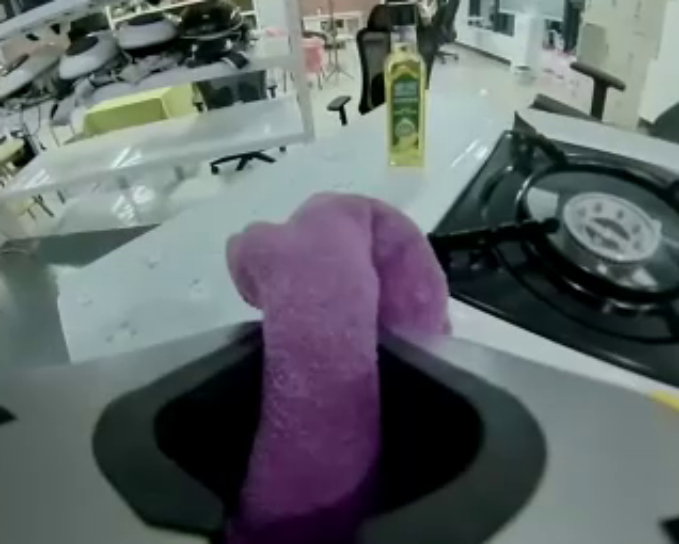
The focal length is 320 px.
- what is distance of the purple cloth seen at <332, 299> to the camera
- 8.8 cm.
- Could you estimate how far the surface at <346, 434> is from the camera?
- 9.1 cm.
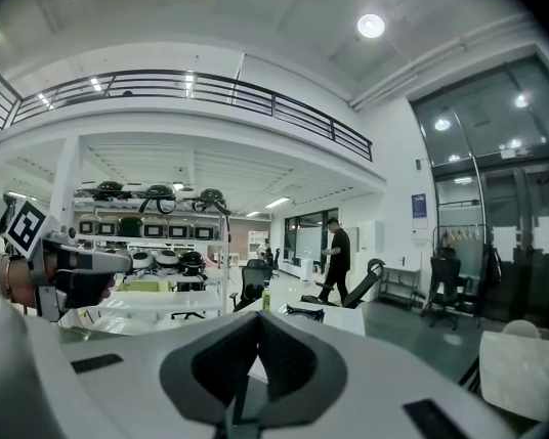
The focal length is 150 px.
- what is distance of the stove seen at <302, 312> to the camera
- 69.5 cm.
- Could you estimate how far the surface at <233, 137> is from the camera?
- 175.5 cm.
